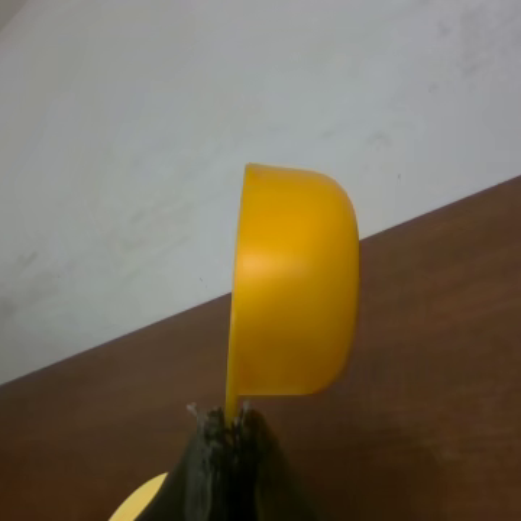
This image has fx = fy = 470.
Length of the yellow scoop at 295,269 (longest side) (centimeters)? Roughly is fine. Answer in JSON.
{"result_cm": 5}

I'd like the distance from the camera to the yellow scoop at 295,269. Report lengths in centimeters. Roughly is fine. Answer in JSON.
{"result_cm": 9}

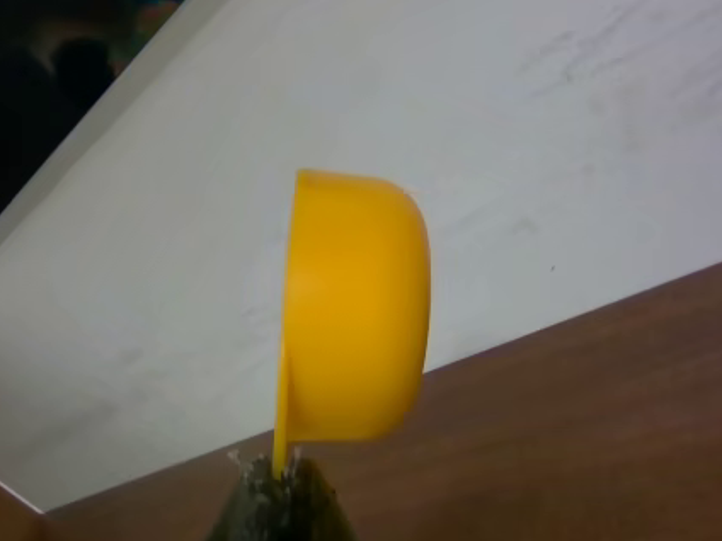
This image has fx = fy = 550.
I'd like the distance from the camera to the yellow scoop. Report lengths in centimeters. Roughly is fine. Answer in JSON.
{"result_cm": 9}

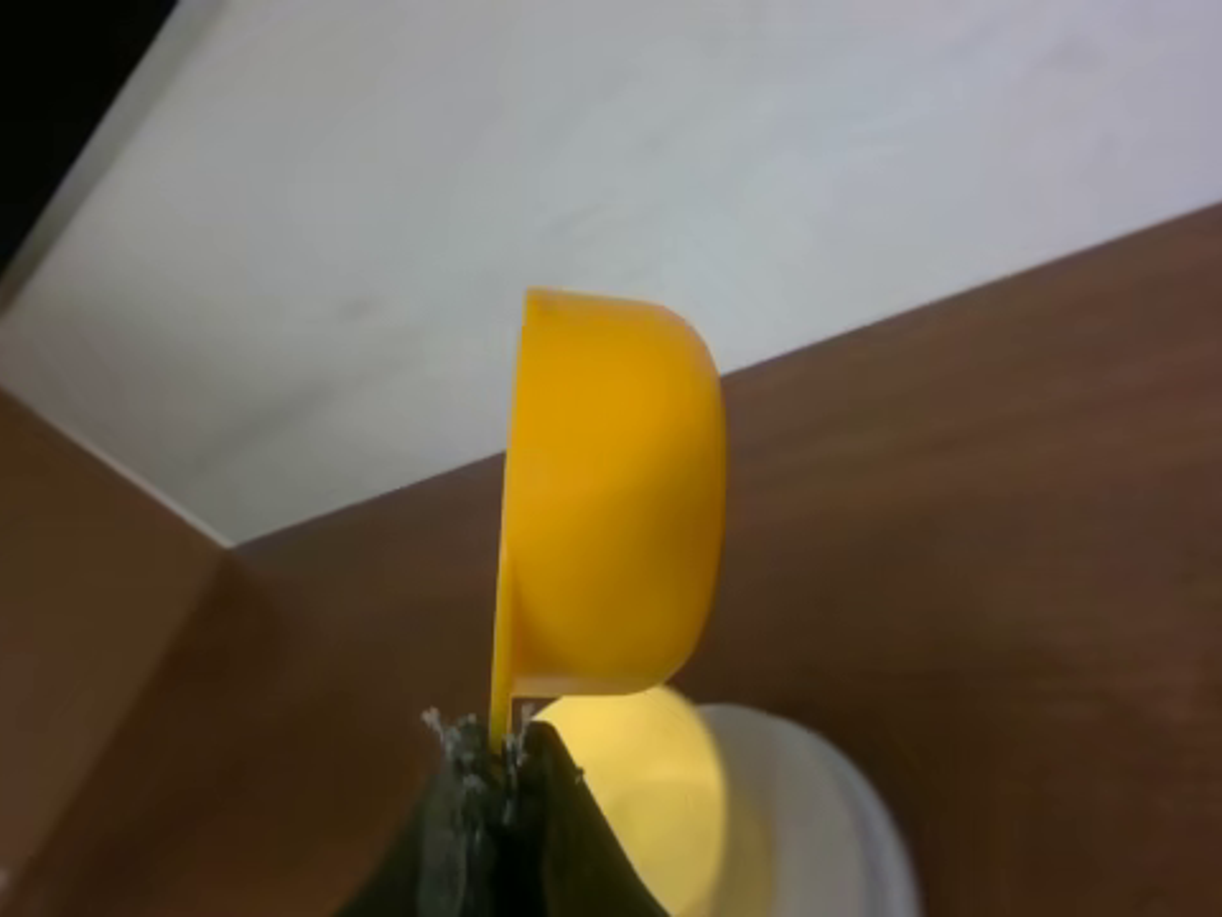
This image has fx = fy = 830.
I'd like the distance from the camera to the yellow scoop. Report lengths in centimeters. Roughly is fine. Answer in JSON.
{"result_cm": 9}

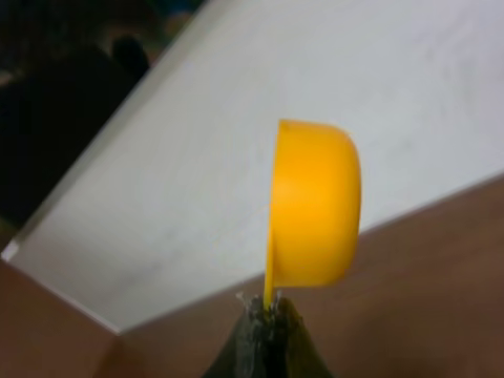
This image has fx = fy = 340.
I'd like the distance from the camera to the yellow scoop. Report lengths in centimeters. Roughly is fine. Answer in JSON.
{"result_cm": 9}

